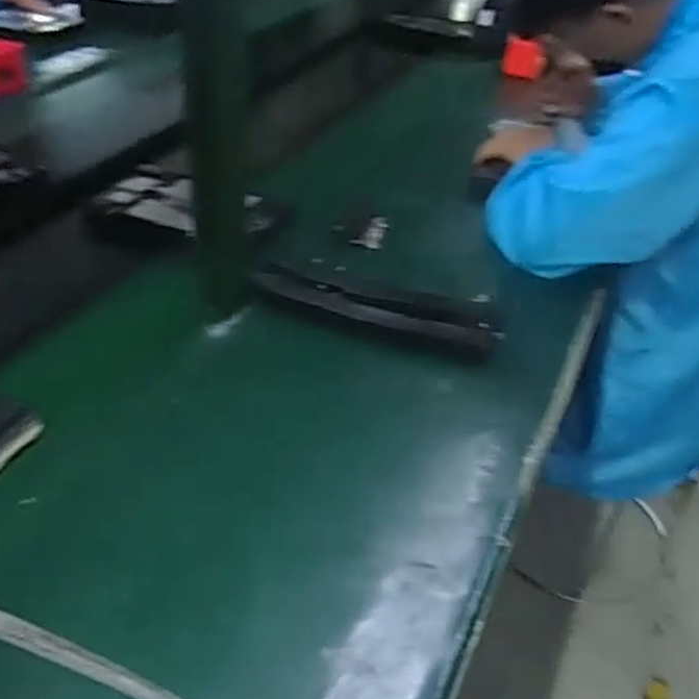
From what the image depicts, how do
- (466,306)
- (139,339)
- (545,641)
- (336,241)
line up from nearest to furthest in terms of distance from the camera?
(139,339) < (466,306) < (336,241) < (545,641)

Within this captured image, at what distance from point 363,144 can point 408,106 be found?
0.31m

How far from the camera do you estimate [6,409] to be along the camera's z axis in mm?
598

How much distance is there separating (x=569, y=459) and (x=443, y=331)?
1.511 feet

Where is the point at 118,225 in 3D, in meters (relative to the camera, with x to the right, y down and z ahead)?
(-0.301, -0.160, 0.913)

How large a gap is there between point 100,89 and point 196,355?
3.714 ft

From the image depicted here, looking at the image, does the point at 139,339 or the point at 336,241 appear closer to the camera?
the point at 139,339

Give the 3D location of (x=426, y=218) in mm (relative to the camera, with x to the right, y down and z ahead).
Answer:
(109, -186, 1042)

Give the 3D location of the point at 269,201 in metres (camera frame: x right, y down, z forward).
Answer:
(-0.111, -0.200, 0.979)

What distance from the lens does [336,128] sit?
1.35 m

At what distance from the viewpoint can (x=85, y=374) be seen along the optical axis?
0.67m

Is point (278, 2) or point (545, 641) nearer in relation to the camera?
point (545, 641)

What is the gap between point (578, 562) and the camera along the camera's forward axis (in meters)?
1.35

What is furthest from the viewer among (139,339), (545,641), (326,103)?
(326,103)

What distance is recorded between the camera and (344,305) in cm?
76.5

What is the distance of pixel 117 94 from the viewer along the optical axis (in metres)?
1.61

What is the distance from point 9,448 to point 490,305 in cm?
51.1

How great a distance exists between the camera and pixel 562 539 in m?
1.36

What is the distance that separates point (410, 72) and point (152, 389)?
132.4cm

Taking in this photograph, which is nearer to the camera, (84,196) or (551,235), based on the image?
(551,235)

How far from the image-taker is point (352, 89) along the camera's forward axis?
161.7cm

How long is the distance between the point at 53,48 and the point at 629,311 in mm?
1387

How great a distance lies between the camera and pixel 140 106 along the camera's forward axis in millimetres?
1620
